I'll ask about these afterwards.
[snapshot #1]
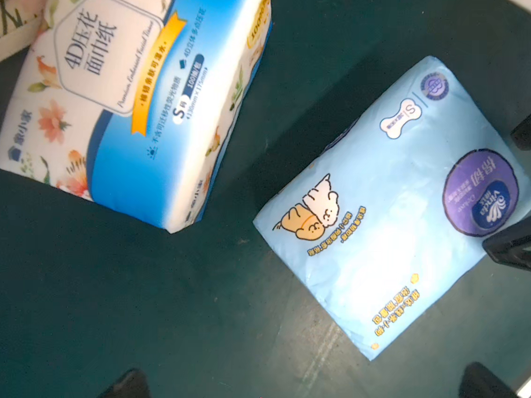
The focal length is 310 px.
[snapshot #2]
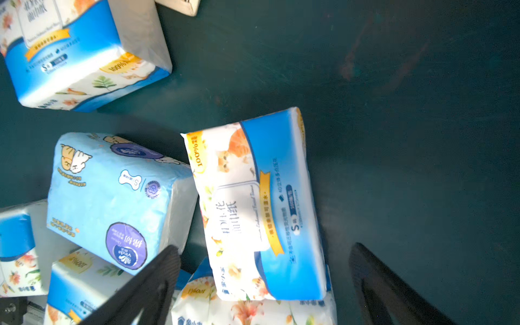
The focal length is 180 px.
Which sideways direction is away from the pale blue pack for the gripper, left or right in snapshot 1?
Left.

